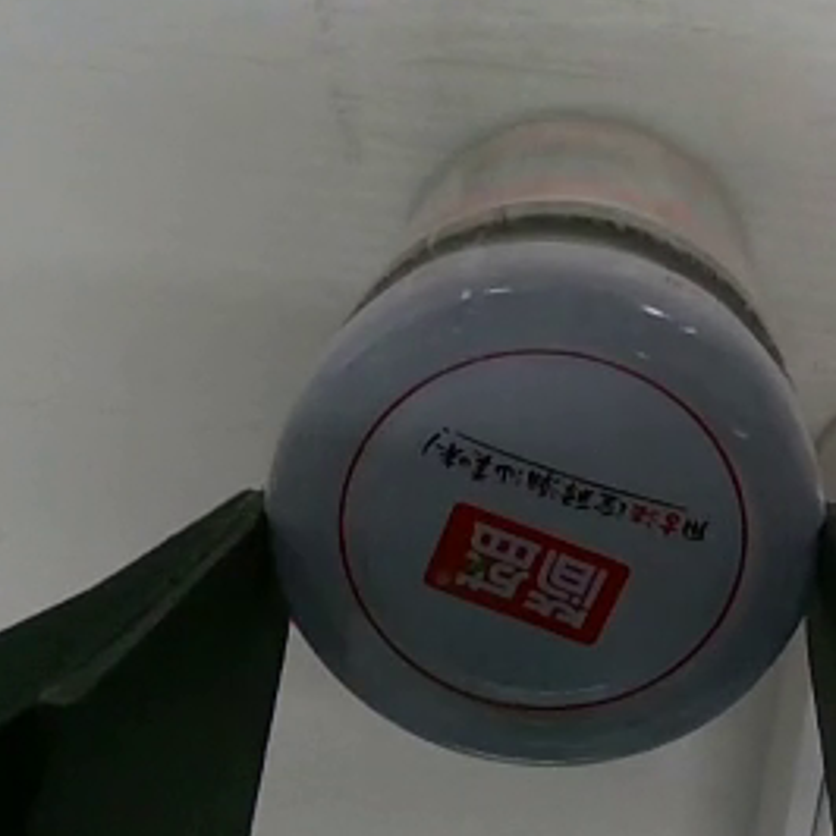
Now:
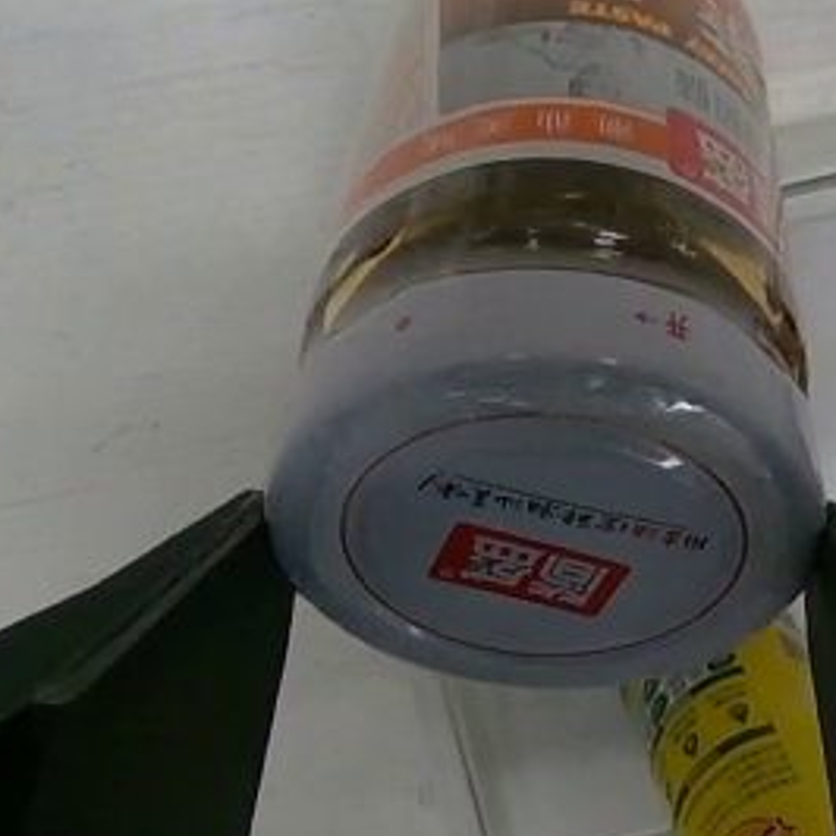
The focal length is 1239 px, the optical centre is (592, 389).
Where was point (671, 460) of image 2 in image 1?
moved
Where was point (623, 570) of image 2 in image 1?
moved
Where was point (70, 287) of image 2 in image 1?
hidden
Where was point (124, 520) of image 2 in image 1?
hidden
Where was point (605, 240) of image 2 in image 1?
moved
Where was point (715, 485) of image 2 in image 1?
moved
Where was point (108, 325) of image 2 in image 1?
hidden
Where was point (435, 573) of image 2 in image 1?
moved
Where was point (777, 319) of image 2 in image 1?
moved
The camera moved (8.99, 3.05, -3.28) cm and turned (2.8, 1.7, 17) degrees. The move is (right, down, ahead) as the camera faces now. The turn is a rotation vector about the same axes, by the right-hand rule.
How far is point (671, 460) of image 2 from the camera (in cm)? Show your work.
Same point in image 1: it moved, so can't triangulate
Depth by eye ≈ 12.2 cm
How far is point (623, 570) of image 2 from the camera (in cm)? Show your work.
Same point in image 1: it moved, so can't triangulate
Depth by eye ≈ 13.3 cm
